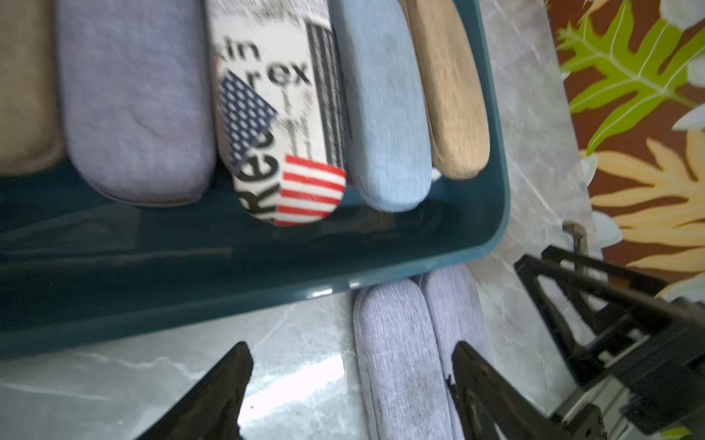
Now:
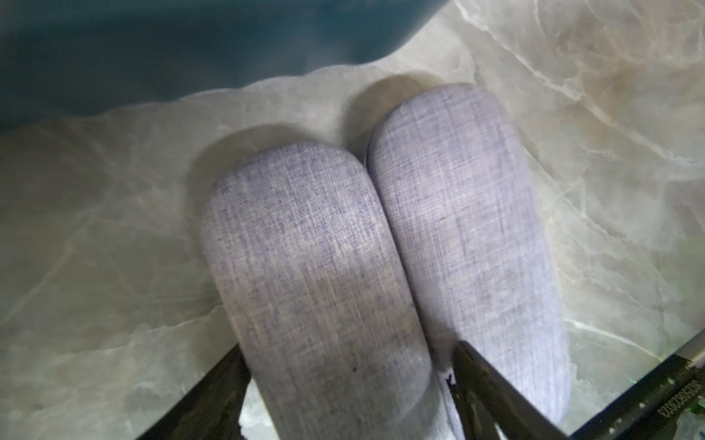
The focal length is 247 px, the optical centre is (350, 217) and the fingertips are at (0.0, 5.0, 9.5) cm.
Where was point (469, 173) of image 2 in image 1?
[462, 299]
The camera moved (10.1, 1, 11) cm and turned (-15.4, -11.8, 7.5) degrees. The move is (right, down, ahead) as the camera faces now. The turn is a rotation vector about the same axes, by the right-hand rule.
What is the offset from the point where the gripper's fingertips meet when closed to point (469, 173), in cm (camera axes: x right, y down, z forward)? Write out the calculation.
Same point in image 1: (462, 299)
Lens distortion: small
Corrected for the turn = (462, 299) rotated by (15.4, 11.8, -7.5) degrees = (530, 216)
Parallax in x = 530 - 469 = 61 px
Pixels from centre = 530 - 350 = 180 px
Depth = (focal length · move right - pixels from centre · move ahead) / parallax = (247 · 10.1 - 180 · 11) / 61 = (2494.7 - 1980) / 61 = 514.7 / 61 = 8.4 cm
Right of the camera = (x - centre x) · depth / focal length = (469 - 350) · 8.4 / 247 = 4.0 cm
Down from the camera = (y - centre y) · depth / focal length = (173 - 217) · 8.4 / 247 = -1.5 cm
Offset = (right, down, depth) - fingertips = (4.0, -1.5, 8.4) - (0.0, 5.0, 9.5) = (4.0, -6.5, -1.1) cm
Between the fingers? no
